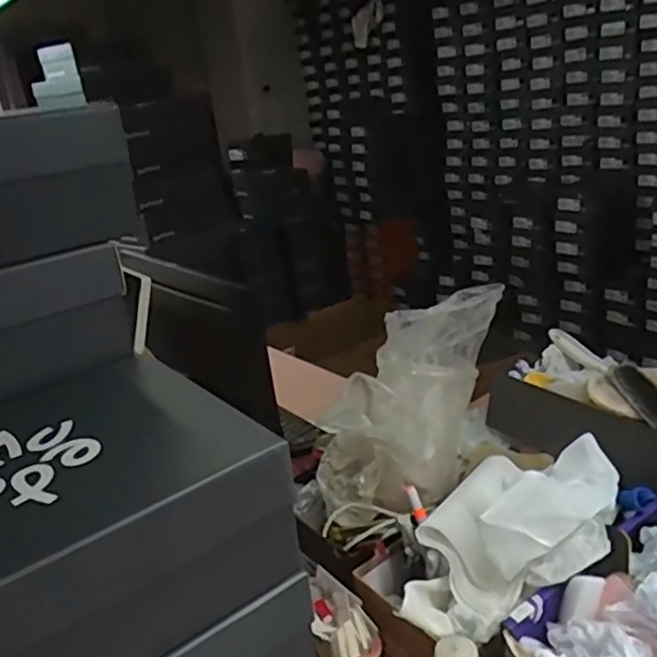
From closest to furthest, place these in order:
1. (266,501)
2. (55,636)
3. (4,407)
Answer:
(55,636), (266,501), (4,407)

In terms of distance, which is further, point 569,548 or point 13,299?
point 569,548

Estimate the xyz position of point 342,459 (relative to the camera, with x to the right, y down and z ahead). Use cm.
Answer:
(2.1, 19.3, 98.7)

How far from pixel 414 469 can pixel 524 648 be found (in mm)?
310

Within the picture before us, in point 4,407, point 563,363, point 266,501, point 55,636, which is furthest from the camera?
point 563,363

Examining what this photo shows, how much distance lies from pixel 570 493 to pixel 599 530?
0.049 metres

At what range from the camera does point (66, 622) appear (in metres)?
0.389

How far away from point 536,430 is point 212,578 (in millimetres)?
725

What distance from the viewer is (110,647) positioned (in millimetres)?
419

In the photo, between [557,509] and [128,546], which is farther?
[557,509]

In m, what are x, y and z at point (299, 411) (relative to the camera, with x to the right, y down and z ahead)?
(-0.060, 0.170, 1.373)

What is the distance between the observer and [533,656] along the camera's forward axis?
0.669 meters

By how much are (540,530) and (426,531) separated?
14.0 cm

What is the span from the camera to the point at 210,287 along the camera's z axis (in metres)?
1.340

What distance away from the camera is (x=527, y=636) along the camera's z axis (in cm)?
69.5

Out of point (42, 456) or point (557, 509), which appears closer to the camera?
point (42, 456)

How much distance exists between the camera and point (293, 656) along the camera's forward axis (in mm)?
525

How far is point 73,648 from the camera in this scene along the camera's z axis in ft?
1.313

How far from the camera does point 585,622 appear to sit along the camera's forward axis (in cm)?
68.8

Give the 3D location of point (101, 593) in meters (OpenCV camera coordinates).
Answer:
(-0.136, 0.159, 0.402)

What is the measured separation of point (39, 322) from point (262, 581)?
28.7 centimetres

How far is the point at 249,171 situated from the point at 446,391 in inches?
81.60

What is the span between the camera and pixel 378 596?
0.851 meters
